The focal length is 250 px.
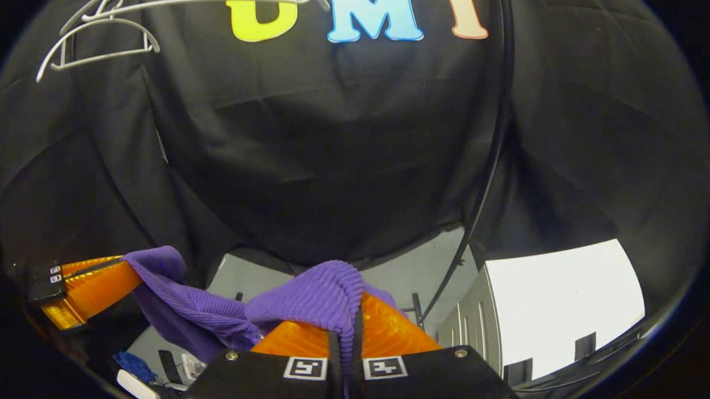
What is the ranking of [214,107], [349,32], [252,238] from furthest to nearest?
[252,238]
[214,107]
[349,32]

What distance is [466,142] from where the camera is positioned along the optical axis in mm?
967

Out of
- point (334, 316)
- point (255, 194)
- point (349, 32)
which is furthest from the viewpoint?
point (255, 194)

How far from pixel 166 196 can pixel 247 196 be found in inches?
15.55

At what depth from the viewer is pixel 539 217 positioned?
0.814 metres

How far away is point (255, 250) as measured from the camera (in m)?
1.192

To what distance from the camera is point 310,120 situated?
0.852 m

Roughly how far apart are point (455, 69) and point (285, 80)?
0.653 m

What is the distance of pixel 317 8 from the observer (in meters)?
0.648

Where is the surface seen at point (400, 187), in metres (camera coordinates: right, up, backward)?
(0.187, 0.056, -1.006)

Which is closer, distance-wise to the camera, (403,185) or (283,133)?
(283,133)

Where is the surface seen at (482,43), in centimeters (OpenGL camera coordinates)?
(52.8, 69.1, -70.8)

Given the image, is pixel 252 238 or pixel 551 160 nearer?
pixel 551 160

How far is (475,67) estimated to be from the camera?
30.48 inches

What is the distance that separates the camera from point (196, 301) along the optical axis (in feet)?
0.453

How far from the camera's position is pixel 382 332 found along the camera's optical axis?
0.092 meters

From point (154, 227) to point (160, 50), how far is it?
35.32 inches

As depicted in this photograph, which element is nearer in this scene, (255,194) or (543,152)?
(543,152)

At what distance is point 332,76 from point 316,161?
0.373 metres

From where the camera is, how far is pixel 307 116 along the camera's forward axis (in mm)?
845

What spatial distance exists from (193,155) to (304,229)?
0.640 m

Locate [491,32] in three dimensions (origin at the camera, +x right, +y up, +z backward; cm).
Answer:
(58.0, 75.3, -67.6)

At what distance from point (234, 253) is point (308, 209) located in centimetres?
52.6
